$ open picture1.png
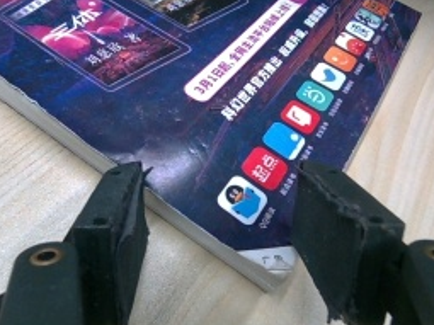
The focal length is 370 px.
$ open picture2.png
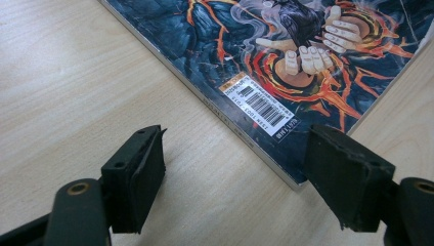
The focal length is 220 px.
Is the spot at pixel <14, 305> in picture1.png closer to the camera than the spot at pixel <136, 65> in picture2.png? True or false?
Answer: true
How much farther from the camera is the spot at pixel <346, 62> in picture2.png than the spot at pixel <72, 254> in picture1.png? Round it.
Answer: 8 cm
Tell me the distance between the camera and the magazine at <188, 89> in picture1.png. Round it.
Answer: 13 cm
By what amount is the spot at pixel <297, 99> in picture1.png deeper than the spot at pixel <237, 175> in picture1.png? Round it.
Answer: 3 cm
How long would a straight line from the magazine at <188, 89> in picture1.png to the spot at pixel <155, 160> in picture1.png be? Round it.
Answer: 3 cm
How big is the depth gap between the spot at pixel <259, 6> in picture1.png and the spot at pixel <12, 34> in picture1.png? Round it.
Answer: 5 cm
